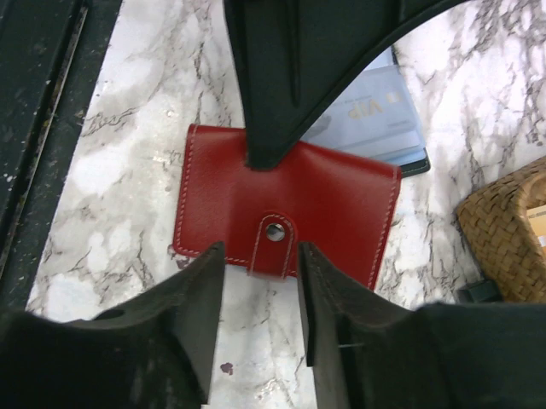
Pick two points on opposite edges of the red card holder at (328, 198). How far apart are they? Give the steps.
Physical size ≈ 10.1 cm
Edges: (181, 187), (387, 231)
Apparent size = √((387 - 181)² + (231 - 187)²) = 211 px
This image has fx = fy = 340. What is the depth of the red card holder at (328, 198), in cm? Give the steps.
Depth = focal length · physical size / apparent size = 340 · 10.1 / 211 = 16.3 cm
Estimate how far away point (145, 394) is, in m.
0.063
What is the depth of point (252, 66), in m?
0.135
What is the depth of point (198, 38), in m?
0.258
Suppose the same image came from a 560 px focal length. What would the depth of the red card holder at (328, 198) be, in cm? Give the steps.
Depth = focal length · physical size / apparent size = 560 · 10.1 / 211 = 26.8 cm
